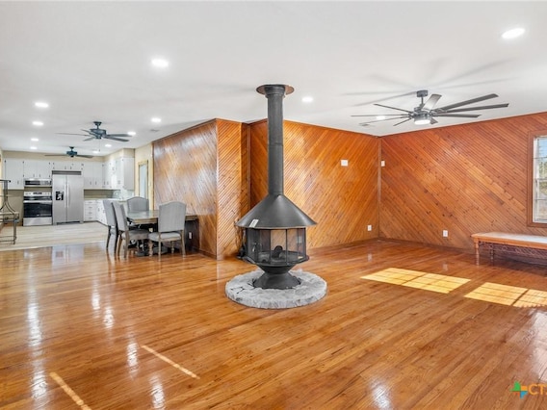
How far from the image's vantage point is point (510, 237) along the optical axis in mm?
4945

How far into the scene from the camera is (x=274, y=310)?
3334 mm

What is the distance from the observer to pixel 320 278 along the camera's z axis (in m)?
4.14

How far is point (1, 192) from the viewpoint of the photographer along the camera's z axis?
989 centimetres

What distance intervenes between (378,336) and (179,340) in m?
1.67

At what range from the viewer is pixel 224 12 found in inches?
90.8

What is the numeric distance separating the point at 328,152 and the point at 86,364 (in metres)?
5.35

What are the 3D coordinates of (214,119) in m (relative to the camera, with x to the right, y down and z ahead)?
(-1.05, -1.52, 5.76)

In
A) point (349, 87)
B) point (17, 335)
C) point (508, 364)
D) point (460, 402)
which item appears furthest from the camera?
point (349, 87)

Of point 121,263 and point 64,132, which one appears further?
point 64,132

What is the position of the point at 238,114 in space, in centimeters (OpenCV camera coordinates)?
(-58, -152, 535)

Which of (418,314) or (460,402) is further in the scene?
(418,314)

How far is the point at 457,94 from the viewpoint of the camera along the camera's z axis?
166 inches

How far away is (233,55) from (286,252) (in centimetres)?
221

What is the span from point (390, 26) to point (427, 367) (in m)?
2.55

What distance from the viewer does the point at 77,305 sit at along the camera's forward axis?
3.50 meters

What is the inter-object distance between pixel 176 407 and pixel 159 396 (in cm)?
17

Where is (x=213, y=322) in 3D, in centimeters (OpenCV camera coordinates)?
(-56, 111, 302)

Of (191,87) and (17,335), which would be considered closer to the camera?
(17,335)

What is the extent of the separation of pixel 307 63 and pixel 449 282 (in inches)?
131

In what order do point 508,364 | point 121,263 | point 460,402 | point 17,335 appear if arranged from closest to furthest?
1. point 460,402
2. point 508,364
3. point 17,335
4. point 121,263

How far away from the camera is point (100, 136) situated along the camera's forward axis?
20.4ft

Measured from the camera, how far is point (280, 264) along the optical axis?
3710 mm
